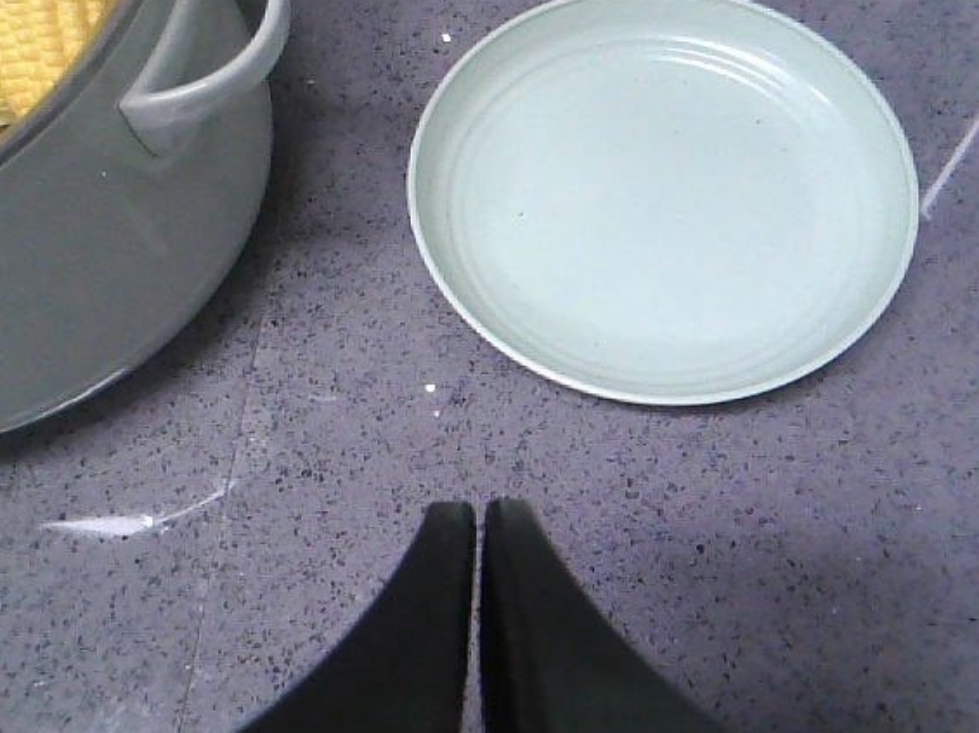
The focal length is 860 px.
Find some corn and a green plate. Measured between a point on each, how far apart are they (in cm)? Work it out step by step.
Corn: pixel (23, 28), depth: about 26.7 cm
Green plate: pixel (664, 189), depth: about 35.7 cm
Difference in the image plane: about 21.8 cm
Depth difference = 35.7 - 26.7 = 9.0 cm
Total distance = sqrt(difference in the image plane^2 + depth difference^2) = sqrt(21.8^2 + 9.0^2) = 23.6 cm
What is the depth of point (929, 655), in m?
0.287
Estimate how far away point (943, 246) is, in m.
0.350
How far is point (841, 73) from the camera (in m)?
0.354
